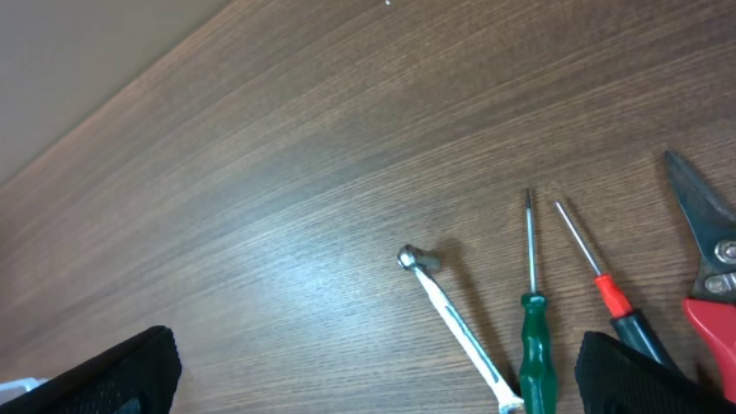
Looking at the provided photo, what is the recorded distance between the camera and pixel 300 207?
1.156 ft

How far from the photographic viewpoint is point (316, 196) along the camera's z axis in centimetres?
34.4

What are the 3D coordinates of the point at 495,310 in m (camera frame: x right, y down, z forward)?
(0.083, 0.067, 0.265)

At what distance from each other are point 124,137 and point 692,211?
54.8 centimetres

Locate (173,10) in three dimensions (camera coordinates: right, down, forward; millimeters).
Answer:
(-198, -200, 416)

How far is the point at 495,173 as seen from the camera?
0.27 meters

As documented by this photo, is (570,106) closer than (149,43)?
Yes

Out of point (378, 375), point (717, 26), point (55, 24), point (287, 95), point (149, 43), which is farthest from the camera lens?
point (149, 43)

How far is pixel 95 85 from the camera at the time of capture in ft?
1.64

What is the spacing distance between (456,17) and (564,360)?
242mm

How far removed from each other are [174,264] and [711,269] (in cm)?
43.6

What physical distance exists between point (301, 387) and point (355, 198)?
15.9 centimetres

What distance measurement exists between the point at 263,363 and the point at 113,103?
1.251 ft

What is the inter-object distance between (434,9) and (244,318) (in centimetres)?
30.3

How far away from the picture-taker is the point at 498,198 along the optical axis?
0.886ft

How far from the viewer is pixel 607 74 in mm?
243

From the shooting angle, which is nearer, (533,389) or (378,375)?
(533,389)

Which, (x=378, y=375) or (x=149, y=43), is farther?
(x=149, y=43)

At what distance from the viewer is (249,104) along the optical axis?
1.290ft

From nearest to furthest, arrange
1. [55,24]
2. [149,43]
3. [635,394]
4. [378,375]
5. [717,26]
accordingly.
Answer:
1. [635,394]
2. [717,26]
3. [378,375]
4. [55,24]
5. [149,43]

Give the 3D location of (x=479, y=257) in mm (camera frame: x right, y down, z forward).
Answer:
(74, 33, 273)

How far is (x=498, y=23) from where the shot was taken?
0.28 metres

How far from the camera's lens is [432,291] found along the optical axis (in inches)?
10.37
